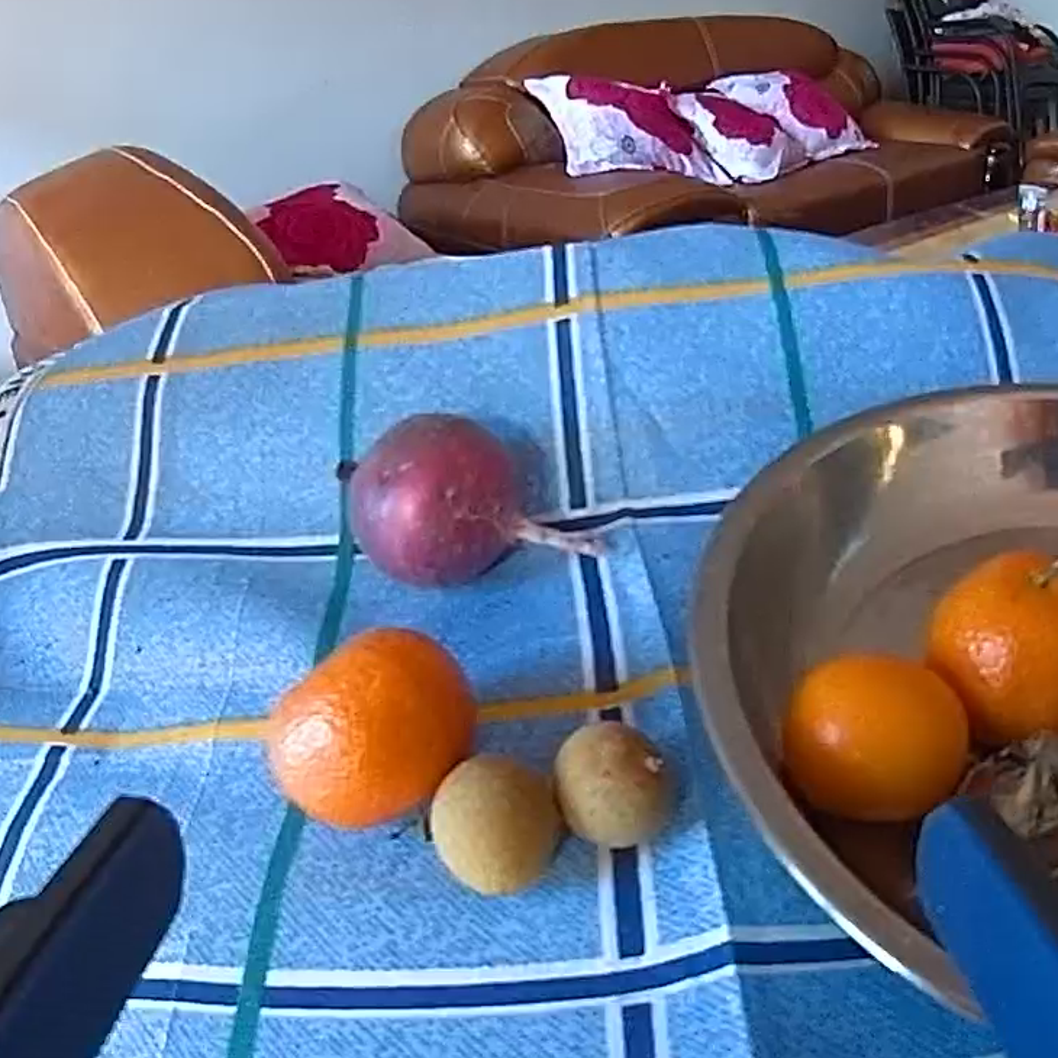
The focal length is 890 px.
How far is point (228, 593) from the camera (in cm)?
26.4
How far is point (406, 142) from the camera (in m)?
2.41
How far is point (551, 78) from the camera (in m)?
2.30
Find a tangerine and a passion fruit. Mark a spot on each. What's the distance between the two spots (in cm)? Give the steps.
Tangerine: at (373, 729), depth ≈ 17.8 cm
Passion fruit: at (434, 500), depth ≈ 24.4 cm
Gap across the image ≈ 5.1 cm
Depth gap = 24.4 - 17.8 = 6.6 cm
Straight-line distance = √(gap across the image² + depth gap²) = √(5.1² + 6.6²) = 8.3 cm
